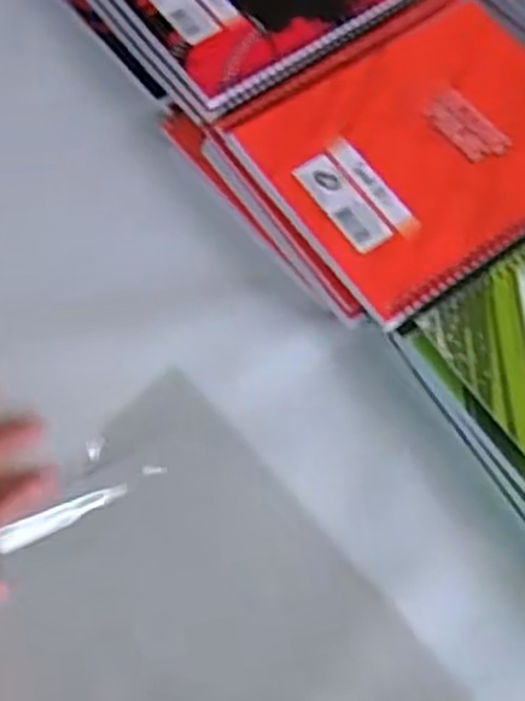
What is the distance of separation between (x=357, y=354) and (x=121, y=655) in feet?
0.664

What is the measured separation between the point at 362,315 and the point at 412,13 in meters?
0.214

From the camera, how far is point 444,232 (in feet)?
1.710

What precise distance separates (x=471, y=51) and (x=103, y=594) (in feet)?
1.293

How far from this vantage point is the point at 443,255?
1.692 feet

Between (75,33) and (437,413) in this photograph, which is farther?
(75,33)

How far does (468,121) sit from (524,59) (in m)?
0.070

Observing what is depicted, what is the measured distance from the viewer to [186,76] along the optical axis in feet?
1.771

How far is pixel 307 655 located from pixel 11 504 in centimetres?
16.5

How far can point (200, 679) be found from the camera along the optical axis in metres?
0.454

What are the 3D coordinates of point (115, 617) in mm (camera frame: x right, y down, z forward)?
(-74, 133, 464)

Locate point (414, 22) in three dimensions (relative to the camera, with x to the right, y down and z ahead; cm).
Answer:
(10.0, -21.5, 57.6)

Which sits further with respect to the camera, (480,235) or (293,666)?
(480,235)

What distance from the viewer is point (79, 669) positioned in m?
0.452

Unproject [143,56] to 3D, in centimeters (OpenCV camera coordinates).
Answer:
(-7.7, -19.1, 56.3)

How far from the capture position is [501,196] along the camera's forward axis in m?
0.536

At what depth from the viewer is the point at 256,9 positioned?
1.852 ft

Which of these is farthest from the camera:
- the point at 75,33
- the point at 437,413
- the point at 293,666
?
the point at 75,33

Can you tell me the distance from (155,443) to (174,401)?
0.026 m

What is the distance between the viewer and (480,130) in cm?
55.0

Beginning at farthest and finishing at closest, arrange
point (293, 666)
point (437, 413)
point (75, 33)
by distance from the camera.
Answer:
point (75, 33) → point (437, 413) → point (293, 666)

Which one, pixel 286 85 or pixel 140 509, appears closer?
pixel 140 509

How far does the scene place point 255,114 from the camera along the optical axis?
0.537 m
